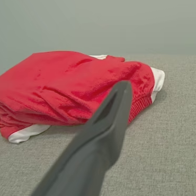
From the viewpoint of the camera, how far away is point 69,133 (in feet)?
1.061

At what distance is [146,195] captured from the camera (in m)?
0.232

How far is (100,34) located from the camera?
81.1cm

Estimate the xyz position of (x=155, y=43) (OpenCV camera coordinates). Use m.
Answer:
(0.173, -0.166, 0.772)

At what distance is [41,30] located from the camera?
865 millimetres

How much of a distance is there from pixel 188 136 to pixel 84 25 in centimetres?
61.4

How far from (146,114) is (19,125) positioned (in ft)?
0.471

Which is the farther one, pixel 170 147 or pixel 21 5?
pixel 21 5

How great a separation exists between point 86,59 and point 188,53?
17.96 inches

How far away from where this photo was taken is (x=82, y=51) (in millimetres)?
860

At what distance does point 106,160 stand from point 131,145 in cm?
20.1

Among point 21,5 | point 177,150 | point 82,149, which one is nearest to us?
point 82,149

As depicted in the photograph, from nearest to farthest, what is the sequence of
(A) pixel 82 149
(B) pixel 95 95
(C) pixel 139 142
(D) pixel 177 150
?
(A) pixel 82 149 → (D) pixel 177 150 → (C) pixel 139 142 → (B) pixel 95 95

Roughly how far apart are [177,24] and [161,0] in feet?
0.278

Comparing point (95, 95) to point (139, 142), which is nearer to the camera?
point (139, 142)

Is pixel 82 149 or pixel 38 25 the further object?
pixel 38 25

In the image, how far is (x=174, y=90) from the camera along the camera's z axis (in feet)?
1.144

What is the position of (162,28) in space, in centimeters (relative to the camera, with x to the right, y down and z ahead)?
(18.7, -20.5, 73.9)

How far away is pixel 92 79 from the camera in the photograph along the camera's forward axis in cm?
32.2

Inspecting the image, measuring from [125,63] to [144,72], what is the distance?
2.8 centimetres

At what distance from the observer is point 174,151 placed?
0.857ft

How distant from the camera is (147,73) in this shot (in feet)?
1.060

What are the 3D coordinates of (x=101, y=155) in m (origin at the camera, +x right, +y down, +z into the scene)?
(0.002, 0.017, 0.082)
